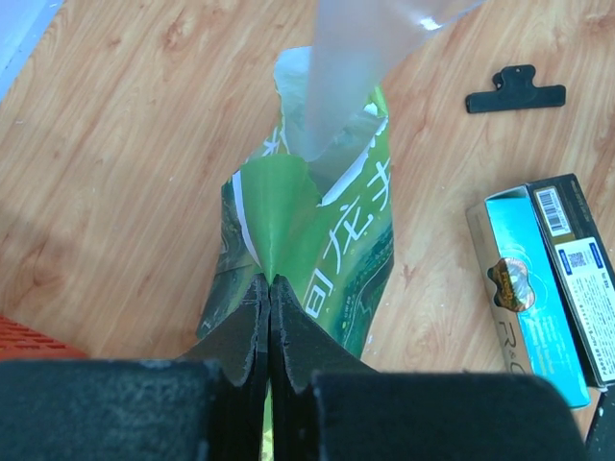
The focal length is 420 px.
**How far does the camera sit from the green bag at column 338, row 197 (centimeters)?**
It's 22.0 centimeters away.

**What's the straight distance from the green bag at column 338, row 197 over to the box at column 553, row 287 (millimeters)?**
That's roughly 260 millimeters.

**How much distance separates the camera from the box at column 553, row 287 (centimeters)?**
Roughly 35.9 centimeters from the viewpoint.

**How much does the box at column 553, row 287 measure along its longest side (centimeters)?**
16.4 centimeters end to end.

